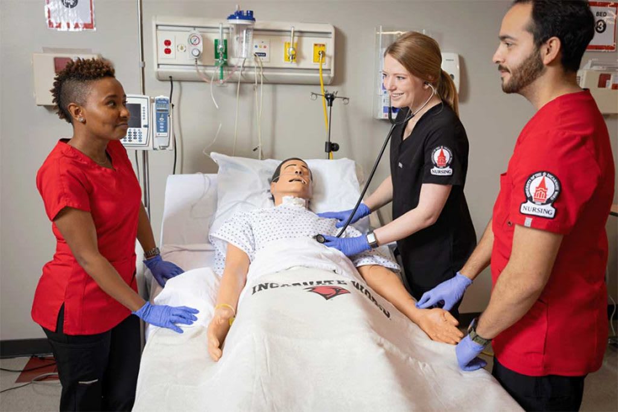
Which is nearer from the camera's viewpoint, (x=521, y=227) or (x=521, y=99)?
(x=521, y=227)

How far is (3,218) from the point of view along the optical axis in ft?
8.21

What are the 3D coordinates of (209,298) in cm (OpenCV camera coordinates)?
(-32, 30, 167)

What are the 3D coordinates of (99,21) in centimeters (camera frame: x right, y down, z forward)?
(-97, -86, 239)

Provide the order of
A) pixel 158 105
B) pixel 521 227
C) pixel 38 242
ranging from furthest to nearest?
pixel 38 242 → pixel 158 105 → pixel 521 227

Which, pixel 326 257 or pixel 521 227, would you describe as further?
pixel 326 257

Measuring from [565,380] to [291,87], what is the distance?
1.84m

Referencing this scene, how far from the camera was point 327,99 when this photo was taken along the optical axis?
8.13ft

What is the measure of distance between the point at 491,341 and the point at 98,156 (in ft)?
4.07

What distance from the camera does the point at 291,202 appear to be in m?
2.11

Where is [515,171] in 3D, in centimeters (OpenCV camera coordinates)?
(45, -7, 112)

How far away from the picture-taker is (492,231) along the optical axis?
54.4 inches

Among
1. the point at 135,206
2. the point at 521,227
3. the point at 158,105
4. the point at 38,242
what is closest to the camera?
the point at 521,227

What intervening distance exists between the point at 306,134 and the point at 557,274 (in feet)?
5.51

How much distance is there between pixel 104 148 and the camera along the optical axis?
160cm

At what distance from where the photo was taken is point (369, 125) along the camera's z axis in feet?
8.82

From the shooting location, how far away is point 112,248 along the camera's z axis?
1.59m

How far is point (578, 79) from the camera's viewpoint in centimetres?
285

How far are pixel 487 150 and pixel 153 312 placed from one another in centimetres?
204

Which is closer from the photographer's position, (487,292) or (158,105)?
(158,105)

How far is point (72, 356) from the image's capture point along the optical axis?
5.13 feet

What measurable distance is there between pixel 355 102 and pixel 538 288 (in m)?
1.74

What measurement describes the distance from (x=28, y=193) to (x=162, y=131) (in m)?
0.89
